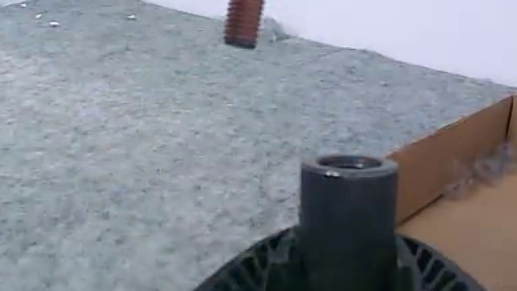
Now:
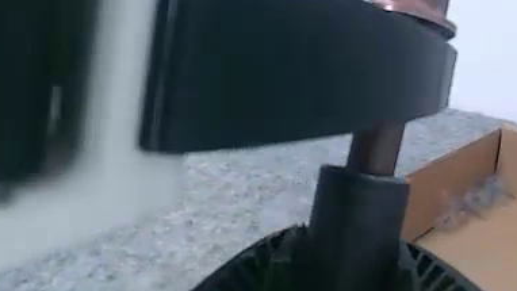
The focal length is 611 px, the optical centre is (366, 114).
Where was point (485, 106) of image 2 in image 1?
[493, 74]
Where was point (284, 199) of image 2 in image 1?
[293, 165]
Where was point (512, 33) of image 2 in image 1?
out of view
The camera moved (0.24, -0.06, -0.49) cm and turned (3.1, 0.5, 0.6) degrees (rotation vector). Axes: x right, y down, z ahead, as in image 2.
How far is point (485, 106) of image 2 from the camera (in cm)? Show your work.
Match in image 1: (493, 74)
Lens distortion: small
With the camera's turn undone = (493, 74) rotated by (-3.1, -0.5, -0.6) degrees = (487, 106)
Disparity in x = 487 - 485 = 2 px, too small to triangulate
Estimated depth ≈ 52.1 cm
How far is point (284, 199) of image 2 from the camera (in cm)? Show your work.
Match in image 1: (293, 165)
Lens distortion: small
With the camera's turn undone = (293, 165) rotated by (-3.1, -0.5, -0.6) degrees = (288, 199)
Disparity in x = 288 - 284 = 4 px, too small to triangulate
Estimated depth ≈ 38.3 cm
